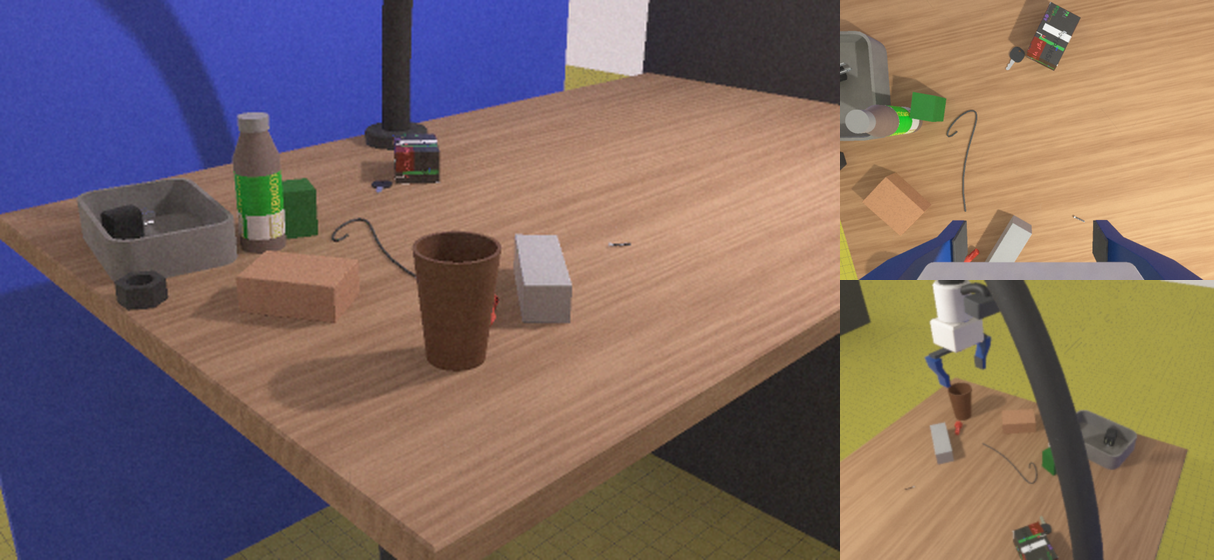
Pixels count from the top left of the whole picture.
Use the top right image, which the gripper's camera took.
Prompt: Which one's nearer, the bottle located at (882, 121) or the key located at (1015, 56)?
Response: the bottle

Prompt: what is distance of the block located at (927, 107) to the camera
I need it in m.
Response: approx. 0.376 m

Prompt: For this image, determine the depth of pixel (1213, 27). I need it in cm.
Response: approx. 41.8 cm

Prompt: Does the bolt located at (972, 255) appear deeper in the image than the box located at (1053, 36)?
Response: yes

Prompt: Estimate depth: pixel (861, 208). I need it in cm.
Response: approx. 44.3 cm

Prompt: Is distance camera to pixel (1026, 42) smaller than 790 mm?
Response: yes

